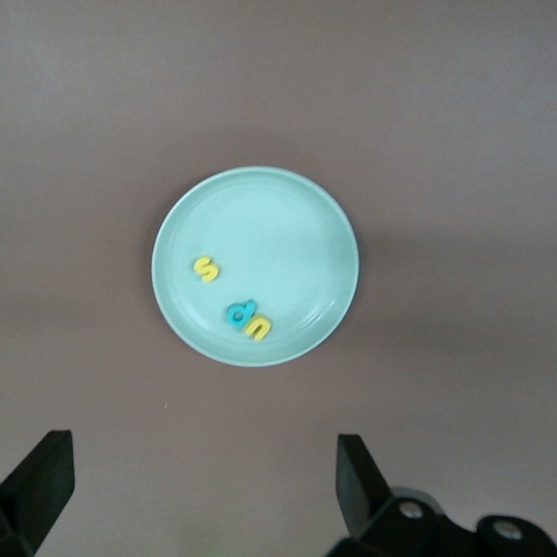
the depth at the blue plate?
44.3 centimeters
I need the width of the blue plate.
19.8 centimeters
